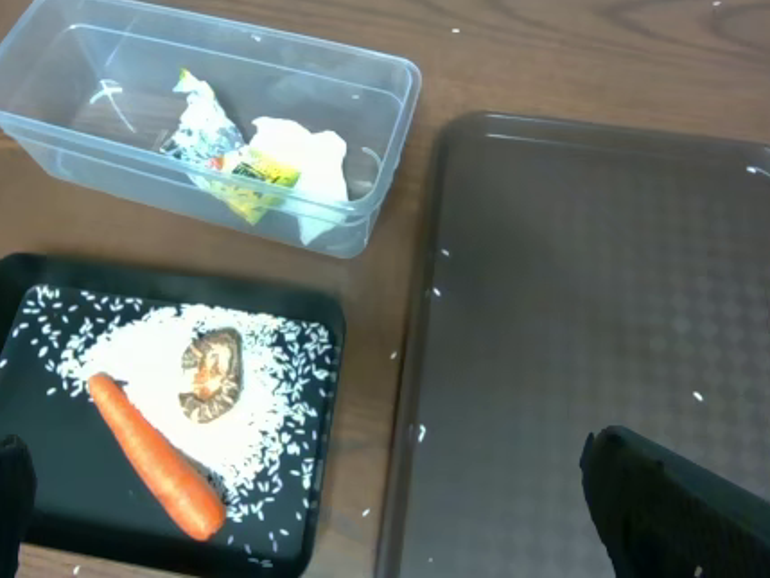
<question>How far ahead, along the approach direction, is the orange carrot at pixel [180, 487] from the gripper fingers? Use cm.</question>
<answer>19.4 cm.</answer>
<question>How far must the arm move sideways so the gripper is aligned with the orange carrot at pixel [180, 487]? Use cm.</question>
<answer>8.1 cm left.</answer>
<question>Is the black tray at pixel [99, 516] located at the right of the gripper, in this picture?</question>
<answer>No.</answer>
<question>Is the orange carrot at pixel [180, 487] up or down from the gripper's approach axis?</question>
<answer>Down.</answer>
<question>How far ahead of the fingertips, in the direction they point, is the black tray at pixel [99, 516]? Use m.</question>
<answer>0.197 m.</answer>
